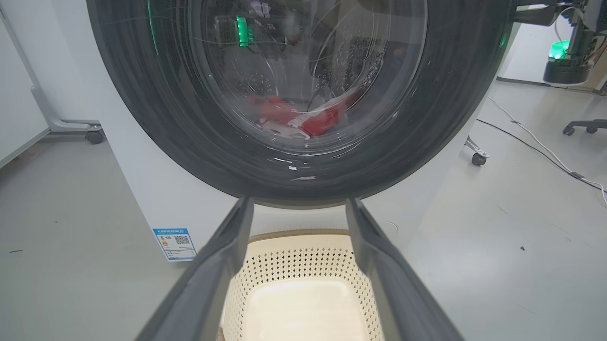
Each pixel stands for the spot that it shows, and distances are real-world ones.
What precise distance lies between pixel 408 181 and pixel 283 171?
0.737 feet

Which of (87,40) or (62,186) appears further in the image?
(62,186)

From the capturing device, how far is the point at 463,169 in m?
0.89

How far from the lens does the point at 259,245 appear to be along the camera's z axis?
0.41 metres

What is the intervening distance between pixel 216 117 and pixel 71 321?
461mm

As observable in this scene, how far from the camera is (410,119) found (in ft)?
1.01

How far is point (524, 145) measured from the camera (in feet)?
3.65

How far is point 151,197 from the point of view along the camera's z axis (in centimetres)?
36.4

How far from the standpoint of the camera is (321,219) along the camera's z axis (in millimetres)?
434

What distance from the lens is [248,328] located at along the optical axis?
398mm

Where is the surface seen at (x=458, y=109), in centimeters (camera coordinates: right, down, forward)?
(19.6, -7.4, 28.5)

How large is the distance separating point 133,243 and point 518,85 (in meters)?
3.13

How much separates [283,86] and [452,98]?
0.23 metres

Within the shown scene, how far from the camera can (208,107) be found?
0.29 m

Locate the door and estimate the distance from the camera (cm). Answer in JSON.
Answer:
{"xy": [142, 119], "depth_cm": 25.6}

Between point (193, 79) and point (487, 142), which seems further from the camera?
point (487, 142)

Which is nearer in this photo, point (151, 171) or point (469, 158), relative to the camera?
point (151, 171)

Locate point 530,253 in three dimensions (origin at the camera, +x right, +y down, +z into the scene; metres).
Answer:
(0.604, 0.224, 0.583)

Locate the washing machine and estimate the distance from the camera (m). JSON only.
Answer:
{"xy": [156, 189], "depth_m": 0.357}
